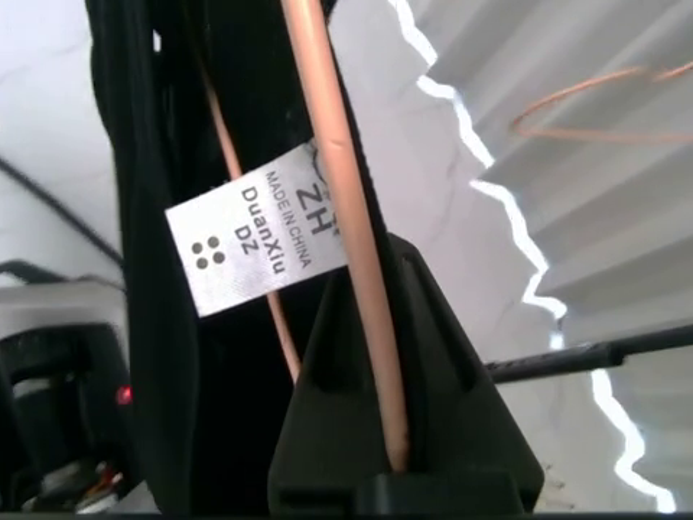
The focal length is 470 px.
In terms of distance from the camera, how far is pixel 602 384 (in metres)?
1.416

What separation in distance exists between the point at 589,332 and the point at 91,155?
1.442 m

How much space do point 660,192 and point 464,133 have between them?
2.094ft

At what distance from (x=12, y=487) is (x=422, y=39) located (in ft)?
5.546

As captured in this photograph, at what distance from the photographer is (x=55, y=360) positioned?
0.801 metres

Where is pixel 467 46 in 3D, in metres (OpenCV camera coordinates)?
(0.379, -0.672, 1.478)

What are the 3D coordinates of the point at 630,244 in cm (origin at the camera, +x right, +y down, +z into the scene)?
(73.0, -3.9, 121.6)

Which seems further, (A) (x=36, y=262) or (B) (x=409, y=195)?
(B) (x=409, y=195)

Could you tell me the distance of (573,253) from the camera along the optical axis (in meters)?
1.393

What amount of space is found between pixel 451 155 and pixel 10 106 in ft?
4.079

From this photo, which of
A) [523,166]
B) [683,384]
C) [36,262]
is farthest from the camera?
[523,166]

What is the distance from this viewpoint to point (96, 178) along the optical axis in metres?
1.120

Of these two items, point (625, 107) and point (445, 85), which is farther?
point (445, 85)

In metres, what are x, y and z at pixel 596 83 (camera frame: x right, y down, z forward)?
(0.610, -0.432, 1.148)

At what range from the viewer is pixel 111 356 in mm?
804

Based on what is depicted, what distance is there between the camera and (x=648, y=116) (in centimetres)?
111.6

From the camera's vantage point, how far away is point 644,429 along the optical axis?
4.414ft

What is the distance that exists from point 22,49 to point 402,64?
1.119 metres

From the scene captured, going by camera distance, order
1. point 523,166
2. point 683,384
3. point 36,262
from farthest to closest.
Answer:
point 523,166 > point 683,384 > point 36,262

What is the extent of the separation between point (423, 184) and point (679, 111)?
66.5 centimetres

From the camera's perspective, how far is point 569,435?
53.83 inches

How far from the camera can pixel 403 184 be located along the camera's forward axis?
1.454 meters

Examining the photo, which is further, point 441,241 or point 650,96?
point 441,241
